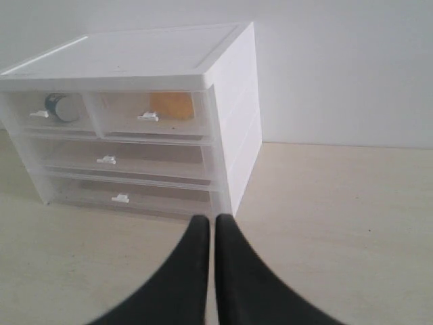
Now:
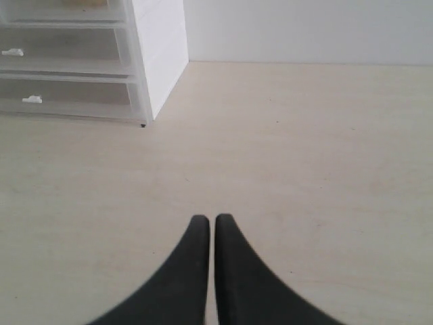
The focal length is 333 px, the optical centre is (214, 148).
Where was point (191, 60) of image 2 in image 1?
[264, 141]
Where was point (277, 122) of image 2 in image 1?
[368, 228]
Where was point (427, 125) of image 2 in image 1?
out of view
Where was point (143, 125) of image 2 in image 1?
hidden
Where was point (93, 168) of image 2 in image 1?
hidden
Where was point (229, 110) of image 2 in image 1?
[311, 208]
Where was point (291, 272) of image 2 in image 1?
out of view
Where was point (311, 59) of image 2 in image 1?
[396, 142]
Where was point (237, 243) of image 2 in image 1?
on the gripper
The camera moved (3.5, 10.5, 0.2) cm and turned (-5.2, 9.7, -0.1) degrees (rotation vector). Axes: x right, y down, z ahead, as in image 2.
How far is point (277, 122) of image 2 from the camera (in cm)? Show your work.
Same point in image 1: (368, 228)
Lens distortion: small
Without the rotation = (368, 228) rotated by (5.2, -9.7, 0.1) degrees = (302, 193)
Shift in y = 193 - 122 = 71 px
Pixels from centre = 193 - 148 = 45 px
Depth = (focal length * move down - pixels from centre * move ahead) / shift = (333 * 10.5 - 45 * 0.2) / 71 = (3496.5 - 9) / 71 = 3487.5 / 71 = 49.1 cm
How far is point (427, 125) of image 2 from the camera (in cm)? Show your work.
Same point in image 1: out of view, so can't triangulate
Estimated depth ≈ 46.6 cm
